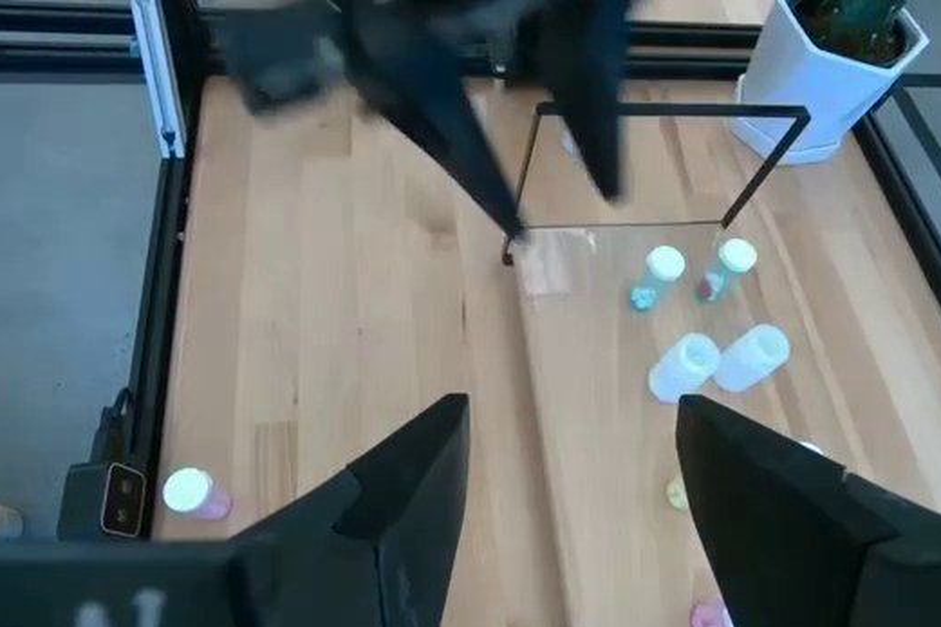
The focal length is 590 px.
the pink bottle located at x=195, y=497 side relative to gripper (left/right):
Left
the white cap located at x=665, y=259 offset from gripper (L/R):
Right: 10.1 cm
approach-axis distance from the gripper tips to the pink bottle located at x=195, y=497:
20.4 cm
measured depth of the white cap located at x=665, y=259:
43.7 cm
